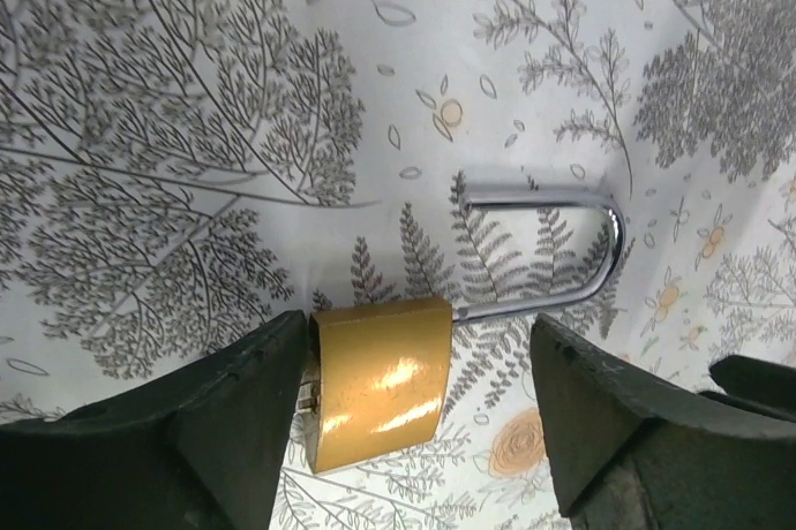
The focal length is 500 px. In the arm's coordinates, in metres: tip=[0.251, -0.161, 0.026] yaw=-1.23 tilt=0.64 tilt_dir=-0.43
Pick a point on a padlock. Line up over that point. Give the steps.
Padlock: at (373, 388)
Where the gripper would land: (408, 314)
Error right in the picture ~ -0.013 m
Error up in the picture ~ -0.022 m
Picture right, in the arm's axes = (cos(yaw), sin(yaw)) = (cos(-1.23), sin(-1.23)) = (0.334, -0.942)
Picture up, in the arm's axes = (-sin(yaw), cos(yaw)) = (0.942, 0.334)
Move = error right * picture right + error up * picture up = -0.013 * (0.334, -0.942) + (-0.022) * (0.942, 0.334) = (-0.025, 0.005) m
New position = tip + move = (0.251, -0.161) + (-0.025, 0.005) = (0.226, -0.156) m
Length of the move = sqrt((-0.025)**2 + 0.005**2) = 0.025 m
Lined up before moving (within 0.02 m)? 0.025 >= 0.02, so no
